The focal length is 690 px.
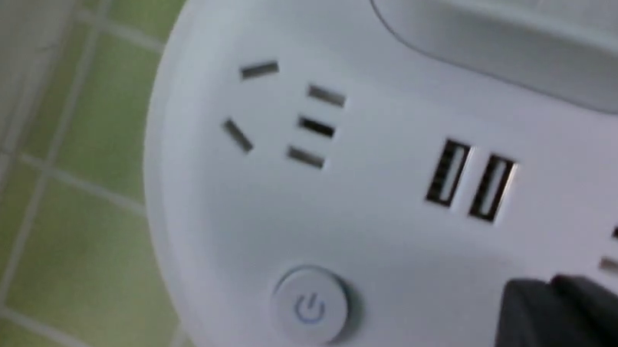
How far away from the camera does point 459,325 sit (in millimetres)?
141

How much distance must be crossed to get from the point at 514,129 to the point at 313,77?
4.0 cm

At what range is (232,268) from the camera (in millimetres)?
145

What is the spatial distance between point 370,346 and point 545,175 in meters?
0.049

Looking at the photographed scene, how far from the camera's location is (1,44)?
170mm

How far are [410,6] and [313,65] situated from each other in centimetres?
2.2

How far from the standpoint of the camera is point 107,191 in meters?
0.178

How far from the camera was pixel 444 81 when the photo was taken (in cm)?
13.5

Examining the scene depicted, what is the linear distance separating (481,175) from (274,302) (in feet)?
0.161

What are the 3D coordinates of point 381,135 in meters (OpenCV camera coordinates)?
(0.014, -0.008, 0.137)

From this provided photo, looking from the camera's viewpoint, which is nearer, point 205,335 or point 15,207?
point 205,335

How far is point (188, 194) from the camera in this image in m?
0.145

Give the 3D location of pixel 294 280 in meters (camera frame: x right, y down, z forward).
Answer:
(-0.003, 0.022, 0.142)

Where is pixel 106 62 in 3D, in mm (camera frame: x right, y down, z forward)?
(-51, -28, 175)

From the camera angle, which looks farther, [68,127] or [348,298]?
[68,127]

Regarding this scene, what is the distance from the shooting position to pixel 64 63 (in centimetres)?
17.6

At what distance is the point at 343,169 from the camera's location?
13.9 centimetres

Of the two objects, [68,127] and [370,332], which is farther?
[68,127]

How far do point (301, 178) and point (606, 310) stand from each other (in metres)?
0.066

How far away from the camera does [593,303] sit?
0.091m

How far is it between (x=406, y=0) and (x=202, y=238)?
0.063 m
